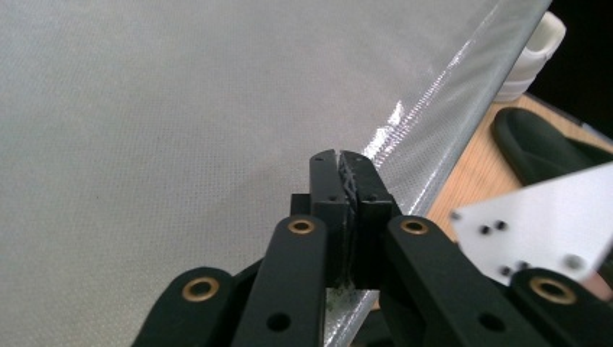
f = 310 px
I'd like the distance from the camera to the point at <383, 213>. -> Its depth is about 78 mm.
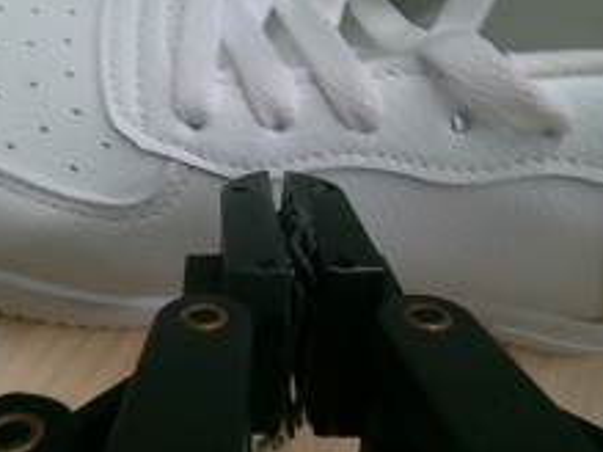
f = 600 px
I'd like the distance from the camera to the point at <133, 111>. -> Its depth is about 127 mm.
